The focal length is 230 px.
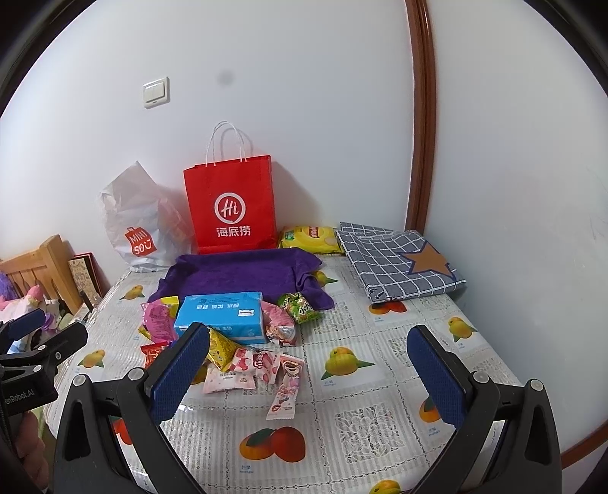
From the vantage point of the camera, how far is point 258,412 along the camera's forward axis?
0.262 meters

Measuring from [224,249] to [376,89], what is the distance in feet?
2.129

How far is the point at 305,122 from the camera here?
57.7cm

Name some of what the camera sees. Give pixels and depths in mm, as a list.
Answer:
- blue tissue pack [224, 313]: 365 mm
- purple cloth-lined tray [243, 273]: 571 mm
- red paper bag [231, 205]: 566 mm

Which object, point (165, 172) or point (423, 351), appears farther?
point (165, 172)

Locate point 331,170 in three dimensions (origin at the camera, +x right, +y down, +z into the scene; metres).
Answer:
(0.068, -0.264, 0.660)

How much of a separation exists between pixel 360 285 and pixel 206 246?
1.405ft

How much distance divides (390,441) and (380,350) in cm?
16.6

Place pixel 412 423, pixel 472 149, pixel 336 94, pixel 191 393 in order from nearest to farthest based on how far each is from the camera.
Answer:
pixel 412 423
pixel 191 393
pixel 472 149
pixel 336 94

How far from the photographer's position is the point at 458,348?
0.330m

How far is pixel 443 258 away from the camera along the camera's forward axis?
22.16 inches

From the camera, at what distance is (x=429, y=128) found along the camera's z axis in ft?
1.842

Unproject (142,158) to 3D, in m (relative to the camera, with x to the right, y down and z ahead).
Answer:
(-0.516, -0.311, 0.540)

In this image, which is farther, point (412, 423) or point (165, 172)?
point (165, 172)

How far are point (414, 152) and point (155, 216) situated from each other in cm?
78.4

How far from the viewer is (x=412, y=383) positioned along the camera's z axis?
29.0 cm

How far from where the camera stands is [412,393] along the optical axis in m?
0.276

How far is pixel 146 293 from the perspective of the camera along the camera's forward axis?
496mm
